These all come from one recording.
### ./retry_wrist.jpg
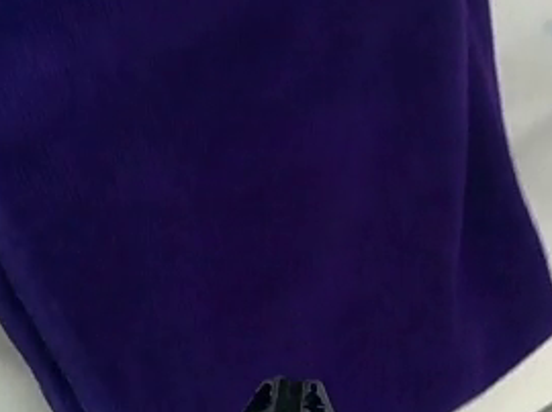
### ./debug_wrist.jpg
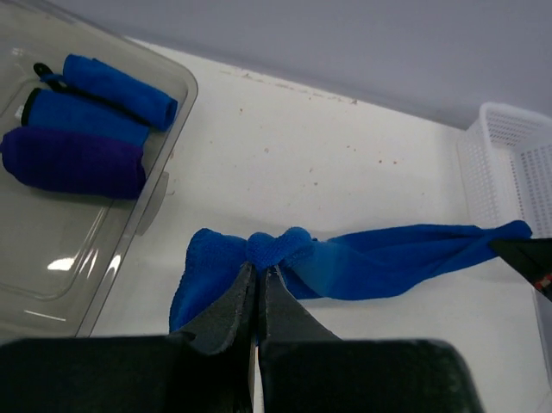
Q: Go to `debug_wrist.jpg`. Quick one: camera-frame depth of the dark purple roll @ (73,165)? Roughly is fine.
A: 413 millimeters
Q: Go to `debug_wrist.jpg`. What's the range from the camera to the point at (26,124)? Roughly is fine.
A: 437 millimeters
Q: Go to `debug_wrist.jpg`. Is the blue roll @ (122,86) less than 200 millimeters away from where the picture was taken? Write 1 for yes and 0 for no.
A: 0
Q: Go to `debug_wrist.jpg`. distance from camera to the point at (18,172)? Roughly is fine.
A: 403 millimeters
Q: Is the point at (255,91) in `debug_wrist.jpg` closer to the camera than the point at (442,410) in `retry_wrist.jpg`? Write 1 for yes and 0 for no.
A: 0
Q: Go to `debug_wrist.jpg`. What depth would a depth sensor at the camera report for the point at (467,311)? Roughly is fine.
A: 659 millimeters
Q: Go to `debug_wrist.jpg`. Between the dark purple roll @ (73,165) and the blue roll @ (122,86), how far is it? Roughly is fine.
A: 145 millimeters
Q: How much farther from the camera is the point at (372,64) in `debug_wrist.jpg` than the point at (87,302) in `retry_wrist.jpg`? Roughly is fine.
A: 432 millimeters
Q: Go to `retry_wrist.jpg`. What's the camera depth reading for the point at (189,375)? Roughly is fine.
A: 205 millimeters
